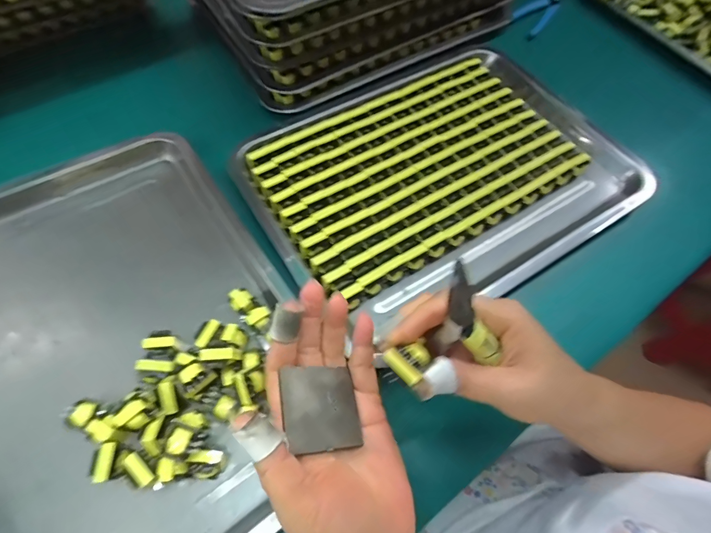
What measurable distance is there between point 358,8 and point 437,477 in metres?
0.48

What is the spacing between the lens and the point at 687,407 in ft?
1.01

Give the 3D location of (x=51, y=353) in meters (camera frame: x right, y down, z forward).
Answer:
(-0.262, 0.075, 0.325)

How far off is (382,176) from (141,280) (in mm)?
263

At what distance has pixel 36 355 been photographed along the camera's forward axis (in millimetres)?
322

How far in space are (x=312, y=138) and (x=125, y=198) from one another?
21.0 centimetres

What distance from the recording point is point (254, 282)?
0.35m

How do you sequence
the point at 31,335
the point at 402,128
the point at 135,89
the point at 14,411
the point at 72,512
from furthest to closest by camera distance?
1. the point at 135,89
2. the point at 402,128
3. the point at 31,335
4. the point at 14,411
5. the point at 72,512

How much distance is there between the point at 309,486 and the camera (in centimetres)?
19.0

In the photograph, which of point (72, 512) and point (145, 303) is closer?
point (72, 512)

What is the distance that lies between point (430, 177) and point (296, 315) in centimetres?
24.0

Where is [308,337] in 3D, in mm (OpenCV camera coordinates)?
(-30, 46, 245)

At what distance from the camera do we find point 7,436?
0.931 ft

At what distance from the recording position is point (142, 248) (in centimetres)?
38.2

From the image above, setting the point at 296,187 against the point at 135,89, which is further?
the point at 135,89

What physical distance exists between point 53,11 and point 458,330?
0.62 metres

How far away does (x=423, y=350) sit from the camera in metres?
0.22

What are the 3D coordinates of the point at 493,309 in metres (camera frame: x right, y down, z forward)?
(0.082, 0.025, 0.223)

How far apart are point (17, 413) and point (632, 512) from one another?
44.3 centimetres

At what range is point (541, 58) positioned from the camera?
2.528 ft

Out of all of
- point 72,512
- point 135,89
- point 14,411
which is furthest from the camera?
point 135,89

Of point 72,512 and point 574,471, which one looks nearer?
point 72,512

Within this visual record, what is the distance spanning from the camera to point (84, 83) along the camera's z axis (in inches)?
22.46
